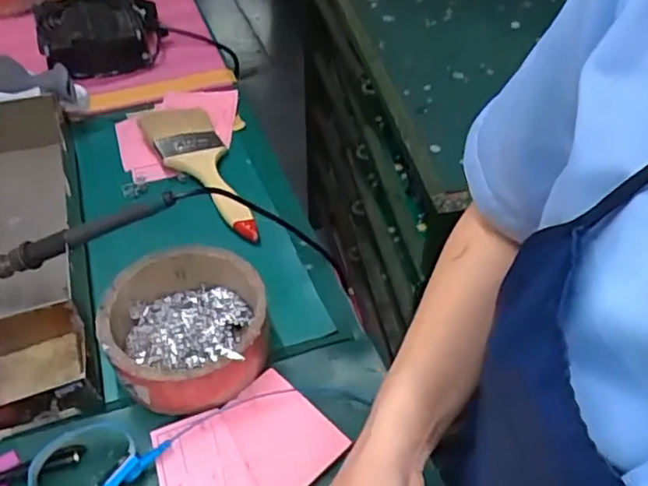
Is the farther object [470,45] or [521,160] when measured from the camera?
[470,45]

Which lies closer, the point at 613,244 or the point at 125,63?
the point at 613,244

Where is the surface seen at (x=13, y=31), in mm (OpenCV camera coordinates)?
(-408, -278, 815)

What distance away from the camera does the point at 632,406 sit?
0.198 metres

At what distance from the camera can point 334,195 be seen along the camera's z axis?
4.492ft

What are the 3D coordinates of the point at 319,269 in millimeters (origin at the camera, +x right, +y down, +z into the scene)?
(-4, 24, 557)

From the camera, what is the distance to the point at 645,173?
0.665 feet

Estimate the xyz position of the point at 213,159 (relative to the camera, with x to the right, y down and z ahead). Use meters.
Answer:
(-0.113, -0.085, 0.628)

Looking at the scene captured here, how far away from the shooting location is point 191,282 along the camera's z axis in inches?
20.60

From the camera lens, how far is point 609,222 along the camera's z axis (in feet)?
0.696

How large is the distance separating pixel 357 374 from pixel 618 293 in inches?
11.76

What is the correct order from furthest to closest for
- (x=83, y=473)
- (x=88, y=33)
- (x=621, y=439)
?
(x=88, y=33)
(x=83, y=473)
(x=621, y=439)

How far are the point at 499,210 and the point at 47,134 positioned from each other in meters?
0.477

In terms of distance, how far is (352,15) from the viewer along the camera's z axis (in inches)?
38.65

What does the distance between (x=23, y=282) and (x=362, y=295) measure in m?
0.710

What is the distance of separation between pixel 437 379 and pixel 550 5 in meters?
0.841

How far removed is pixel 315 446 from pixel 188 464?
0.088 metres

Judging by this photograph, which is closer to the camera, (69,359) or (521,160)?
(521,160)

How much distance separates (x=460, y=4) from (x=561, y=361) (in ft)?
3.032

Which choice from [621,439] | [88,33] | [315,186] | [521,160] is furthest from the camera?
[315,186]

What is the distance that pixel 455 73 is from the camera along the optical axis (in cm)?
87.9

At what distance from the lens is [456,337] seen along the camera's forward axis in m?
0.356

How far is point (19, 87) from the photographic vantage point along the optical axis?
0.617 meters
